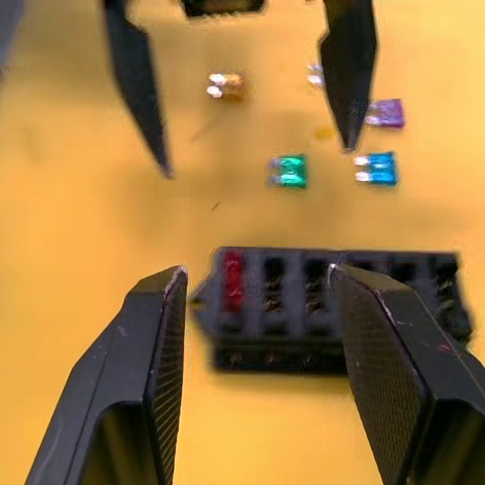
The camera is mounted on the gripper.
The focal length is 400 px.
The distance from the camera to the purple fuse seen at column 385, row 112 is 22 centimeters.
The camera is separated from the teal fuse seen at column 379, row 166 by 20 centimeters.
